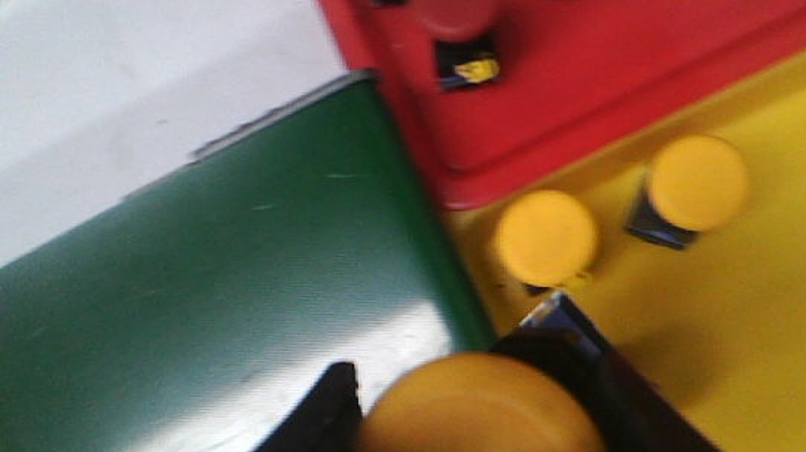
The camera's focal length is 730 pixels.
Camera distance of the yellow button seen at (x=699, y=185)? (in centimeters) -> The depth is 27.8 centimeters.
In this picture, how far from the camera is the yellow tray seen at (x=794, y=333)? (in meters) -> Close to 0.342 meters.
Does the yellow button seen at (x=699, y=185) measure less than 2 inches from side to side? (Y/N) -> Y
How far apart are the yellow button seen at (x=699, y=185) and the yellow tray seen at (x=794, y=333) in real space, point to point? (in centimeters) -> Close to 11.2 centimeters.
